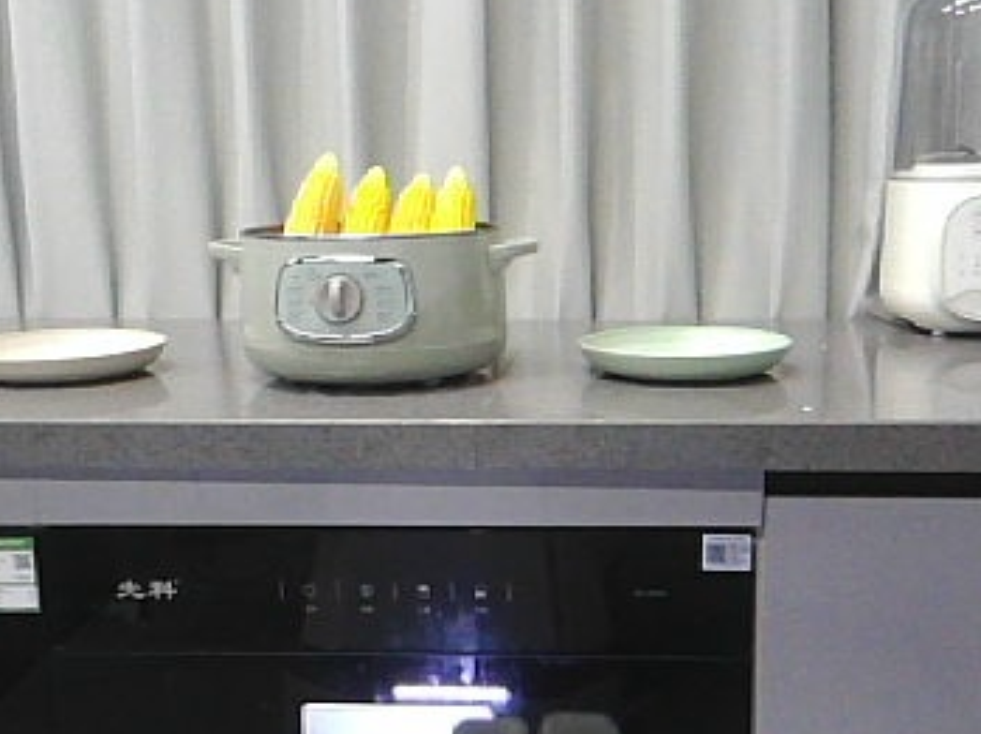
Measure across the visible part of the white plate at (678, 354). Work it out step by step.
Physical size ≈ 17.6 cm
Opposite edges: (586, 354), (785, 354)
Apparent size = 785 - 586 = 199 px
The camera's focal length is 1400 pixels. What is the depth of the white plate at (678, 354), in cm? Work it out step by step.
Distance from the camera = focal length × physical size / apparent size = 1400 × 17.6 / 199 = 123.8 cm
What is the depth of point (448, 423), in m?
1.080
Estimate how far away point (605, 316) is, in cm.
170.3
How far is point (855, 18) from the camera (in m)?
1.601
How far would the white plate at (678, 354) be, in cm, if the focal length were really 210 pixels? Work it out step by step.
Distance from the camera = focal length × physical size / apparent size = 210 × 17.6 / 199 = 18.6 cm
